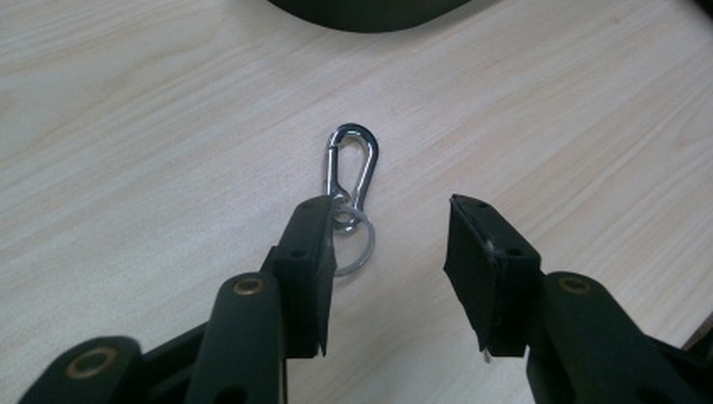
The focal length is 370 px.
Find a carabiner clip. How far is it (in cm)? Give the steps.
Location: (350, 132)
Edges: (339, 205), (359, 125)
Apparent span = √((359 - 339)² + (205 - 125)²) = 82 px
Real span ≈ 3.8 cm
Depth = focal length · real span / apparent span = 370 · 3.8 / 82 = 17.1 cm
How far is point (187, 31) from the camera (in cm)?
16.3
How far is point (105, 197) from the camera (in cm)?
14.1
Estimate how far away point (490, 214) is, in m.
0.09
